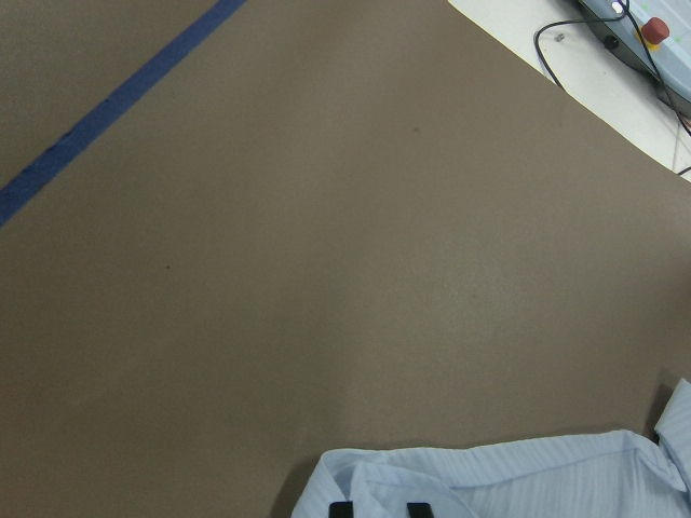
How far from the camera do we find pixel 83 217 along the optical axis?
7.75 inches

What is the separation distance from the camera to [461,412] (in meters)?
0.23

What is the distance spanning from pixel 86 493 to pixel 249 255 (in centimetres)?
10.5

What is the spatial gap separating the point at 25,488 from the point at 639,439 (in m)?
0.27

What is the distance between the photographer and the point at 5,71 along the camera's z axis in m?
0.21

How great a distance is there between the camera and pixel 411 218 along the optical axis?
258 millimetres

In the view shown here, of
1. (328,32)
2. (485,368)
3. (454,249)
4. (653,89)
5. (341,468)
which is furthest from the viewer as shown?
(653,89)

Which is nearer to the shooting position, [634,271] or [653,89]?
[634,271]

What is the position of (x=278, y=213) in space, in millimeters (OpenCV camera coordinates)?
(-31, -22, 230)

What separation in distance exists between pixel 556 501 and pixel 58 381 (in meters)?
0.21

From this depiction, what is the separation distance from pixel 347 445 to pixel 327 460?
0.01 meters

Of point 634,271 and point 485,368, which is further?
point 634,271

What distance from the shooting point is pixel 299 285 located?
22.1cm

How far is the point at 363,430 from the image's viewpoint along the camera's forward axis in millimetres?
207

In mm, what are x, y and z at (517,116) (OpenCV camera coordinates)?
(110, -94, 321)

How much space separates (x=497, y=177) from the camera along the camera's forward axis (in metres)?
0.29

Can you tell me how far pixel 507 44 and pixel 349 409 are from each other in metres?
0.47

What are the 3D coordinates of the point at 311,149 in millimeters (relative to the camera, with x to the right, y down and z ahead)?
(-17, -56, 251)

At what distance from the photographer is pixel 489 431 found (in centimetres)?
22.9

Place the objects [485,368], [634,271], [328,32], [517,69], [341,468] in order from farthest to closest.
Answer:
1. [517,69]
2. [634,271]
3. [328,32]
4. [485,368]
5. [341,468]

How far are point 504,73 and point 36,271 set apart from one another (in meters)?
0.29

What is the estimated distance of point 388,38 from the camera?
0.993 feet
